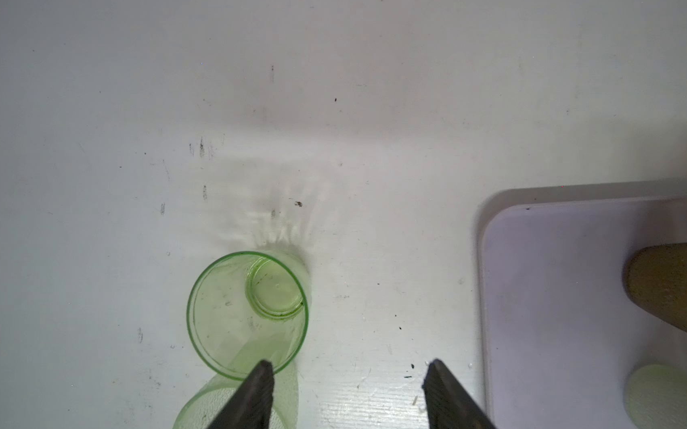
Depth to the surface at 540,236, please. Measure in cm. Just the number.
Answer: 23
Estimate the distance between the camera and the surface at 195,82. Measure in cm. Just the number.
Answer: 25
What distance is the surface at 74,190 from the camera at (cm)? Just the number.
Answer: 25
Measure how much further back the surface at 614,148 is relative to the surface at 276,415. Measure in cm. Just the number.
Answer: 7
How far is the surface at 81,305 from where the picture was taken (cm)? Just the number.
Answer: 24
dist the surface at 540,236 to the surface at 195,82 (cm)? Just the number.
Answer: 33
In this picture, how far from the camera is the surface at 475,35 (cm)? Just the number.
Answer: 24
